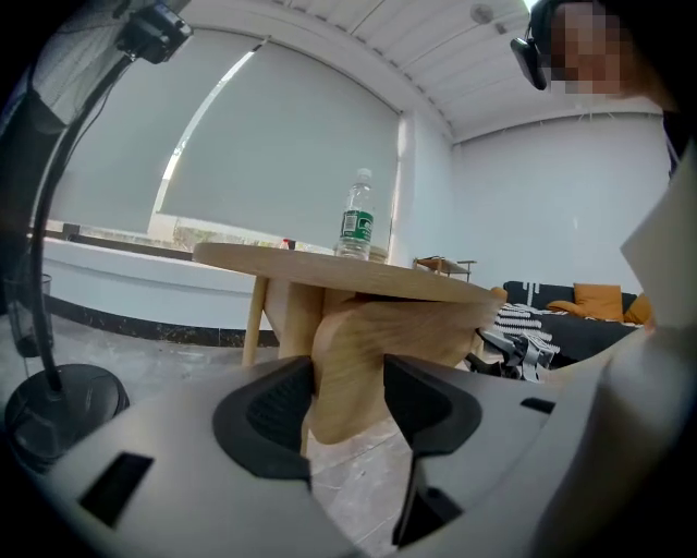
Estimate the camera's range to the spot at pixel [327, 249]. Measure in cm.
130.7 centimeters
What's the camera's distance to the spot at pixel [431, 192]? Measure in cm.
173.9 centimeters
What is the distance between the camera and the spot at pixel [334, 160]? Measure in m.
1.272 meters
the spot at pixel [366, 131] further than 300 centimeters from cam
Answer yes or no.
No
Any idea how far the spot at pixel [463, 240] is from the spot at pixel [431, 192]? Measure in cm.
91.1 centimeters
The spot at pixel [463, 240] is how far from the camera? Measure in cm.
210.1 centimeters
